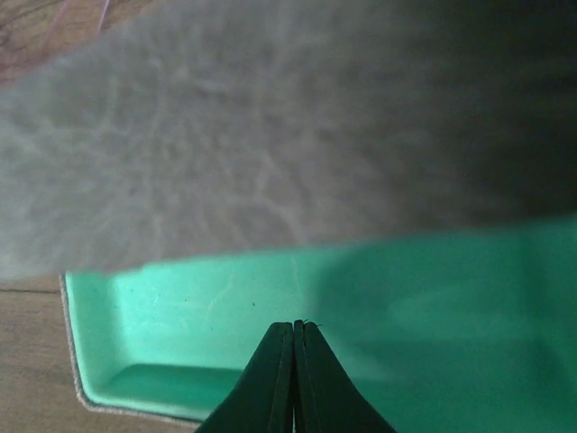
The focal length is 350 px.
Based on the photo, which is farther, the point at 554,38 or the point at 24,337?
the point at 24,337

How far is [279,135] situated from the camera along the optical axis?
104mm

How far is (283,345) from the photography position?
0.08m

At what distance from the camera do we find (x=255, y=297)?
11.4 cm

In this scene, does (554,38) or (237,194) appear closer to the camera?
(554,38)

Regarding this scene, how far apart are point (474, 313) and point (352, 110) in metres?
0.06

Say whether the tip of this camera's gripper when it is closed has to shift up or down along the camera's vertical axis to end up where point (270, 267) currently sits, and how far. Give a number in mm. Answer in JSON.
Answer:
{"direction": "up", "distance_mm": 18}

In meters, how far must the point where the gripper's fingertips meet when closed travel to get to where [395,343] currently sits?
0.03

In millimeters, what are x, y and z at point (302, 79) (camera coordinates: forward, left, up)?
(100, -4, 39)

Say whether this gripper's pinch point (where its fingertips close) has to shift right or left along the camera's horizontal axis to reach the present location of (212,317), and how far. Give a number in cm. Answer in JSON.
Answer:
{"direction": "left", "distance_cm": 2.7}

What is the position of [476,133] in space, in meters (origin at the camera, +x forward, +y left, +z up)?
(0.084, -0.046, 0.020)

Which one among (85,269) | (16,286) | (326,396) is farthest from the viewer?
(16,286)

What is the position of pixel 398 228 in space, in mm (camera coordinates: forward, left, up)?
(90, -29, -3)

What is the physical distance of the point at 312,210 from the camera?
3.92 inches

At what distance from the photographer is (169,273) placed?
128 millimetres

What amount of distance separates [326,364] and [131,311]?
0.10 m

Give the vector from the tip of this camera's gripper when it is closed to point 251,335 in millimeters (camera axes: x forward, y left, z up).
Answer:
(20, 13, -4)

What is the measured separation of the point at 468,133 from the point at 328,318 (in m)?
0.06

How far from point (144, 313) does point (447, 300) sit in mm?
107

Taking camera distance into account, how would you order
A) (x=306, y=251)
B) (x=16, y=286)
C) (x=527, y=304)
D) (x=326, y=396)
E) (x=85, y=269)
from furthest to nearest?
1. (x=16, y=286)
2. (x=85, y=269)
3. (x=306, y=251)
4. (x=527, y=304)
5. (x=326, y=396)

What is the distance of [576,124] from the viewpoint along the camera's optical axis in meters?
0.08

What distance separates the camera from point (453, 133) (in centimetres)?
8.6

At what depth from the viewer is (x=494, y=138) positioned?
0.272ft

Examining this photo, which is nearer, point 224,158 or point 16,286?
point 224,158

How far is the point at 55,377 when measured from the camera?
0.16 metres
